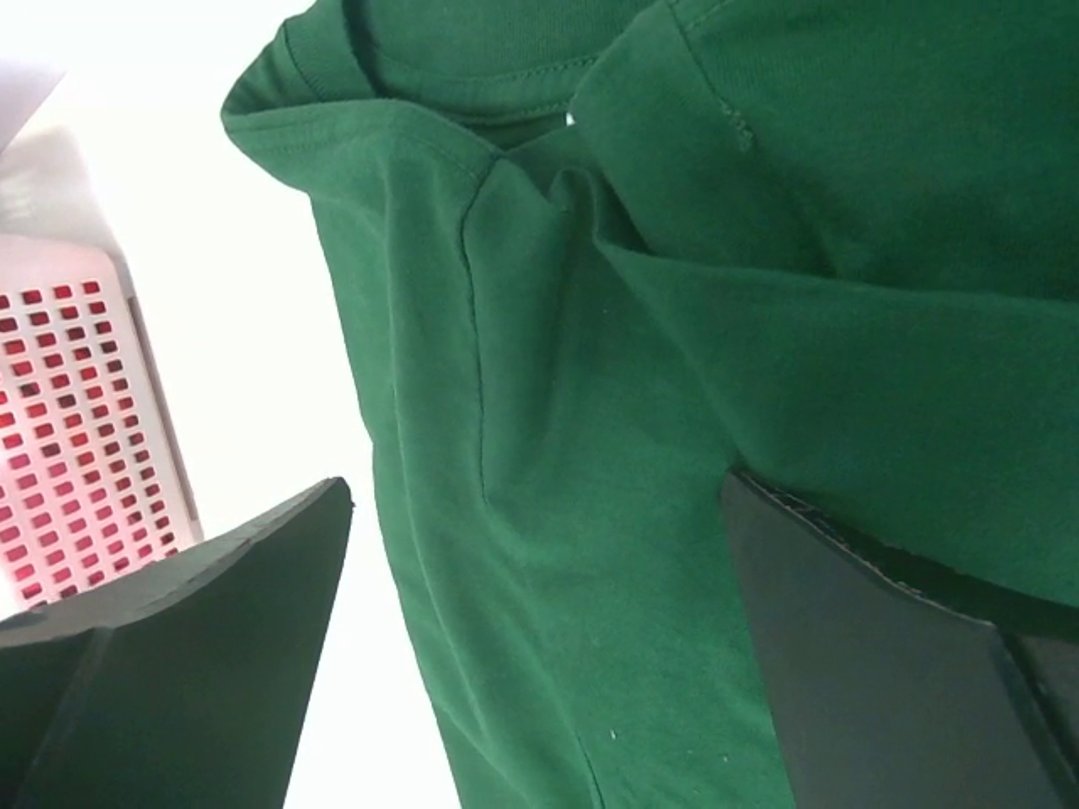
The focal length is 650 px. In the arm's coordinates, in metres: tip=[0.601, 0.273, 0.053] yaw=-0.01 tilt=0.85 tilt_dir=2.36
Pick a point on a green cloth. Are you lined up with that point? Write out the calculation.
Green cloth: at (788, 260)
Where the gripper would land, going straight down: (576, 466)
Error right in the picture ≈ 0.045 m
Error up in the picture ≈ 0.052 m
Picture right, in the arm's axes = (cos(yaw), sin(yaw)) = (cos(-0.01), sin(-0.01)) = (1.000, -0.010)
Picture up, in the arm's axes = (-sin(yaw), cos(yaw)) = (0.010, 1.000)
Move = error right × picture right + error up × picture up = 0.045 × (1.000, -0.010) + 0.052 × (0.010, 1.000) = (0.046, 0.052) m
Goal = tip + move = (0.601, 0.273) + (0.046, 0.052) = (0.647, 0.325) m
Length of the move = √(0.046² + 0.052²) = 0.069 m
Lined up (within 0.02 m)? 0.069 ≥ 0.02, so no
